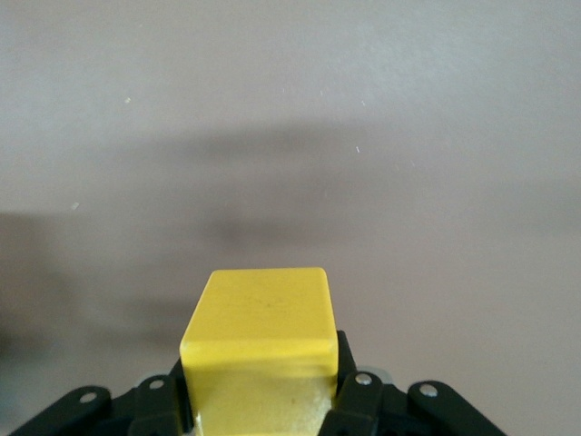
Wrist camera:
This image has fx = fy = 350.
far object the block vs the spot at pixel [424, 331]:
the spot at pixel [424, 331]
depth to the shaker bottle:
no shaker bottle in view
